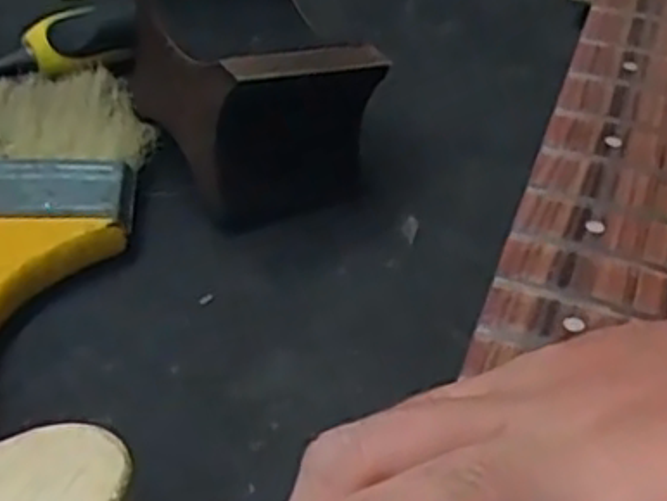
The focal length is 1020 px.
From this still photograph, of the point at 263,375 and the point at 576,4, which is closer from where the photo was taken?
the point at 263,375

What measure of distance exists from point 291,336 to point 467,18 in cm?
25.5

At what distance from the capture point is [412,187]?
0.405 metres

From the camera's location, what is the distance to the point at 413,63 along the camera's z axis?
0.485m

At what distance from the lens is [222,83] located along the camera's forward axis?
0.344 metres

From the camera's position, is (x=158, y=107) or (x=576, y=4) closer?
(x=158, y=107)

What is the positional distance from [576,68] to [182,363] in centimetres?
19.7

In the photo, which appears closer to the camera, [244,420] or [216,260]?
[244,420]

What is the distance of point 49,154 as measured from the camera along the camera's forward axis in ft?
1.235

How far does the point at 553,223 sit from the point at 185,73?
142 mm

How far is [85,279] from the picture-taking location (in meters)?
0.348

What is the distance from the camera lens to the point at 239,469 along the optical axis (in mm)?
293

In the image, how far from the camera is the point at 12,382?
12.34 inches

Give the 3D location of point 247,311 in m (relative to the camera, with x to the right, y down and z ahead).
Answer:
(-0.029, 0.021, 0.343)

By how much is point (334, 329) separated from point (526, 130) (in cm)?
15.2

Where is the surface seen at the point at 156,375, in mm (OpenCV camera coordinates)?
(-55, 39, 320)

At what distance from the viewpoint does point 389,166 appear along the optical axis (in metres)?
0.409

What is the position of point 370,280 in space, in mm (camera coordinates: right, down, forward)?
(13, 11, 364)

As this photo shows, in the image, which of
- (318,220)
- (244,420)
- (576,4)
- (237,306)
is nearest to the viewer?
(244,420)

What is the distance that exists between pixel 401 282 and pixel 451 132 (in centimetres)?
9.8

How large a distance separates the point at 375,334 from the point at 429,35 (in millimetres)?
222

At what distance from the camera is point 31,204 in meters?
0.351

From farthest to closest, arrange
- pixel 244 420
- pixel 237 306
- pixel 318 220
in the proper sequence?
1. pixel 318 220
2. pixel 237 306
3. pixel 244 420
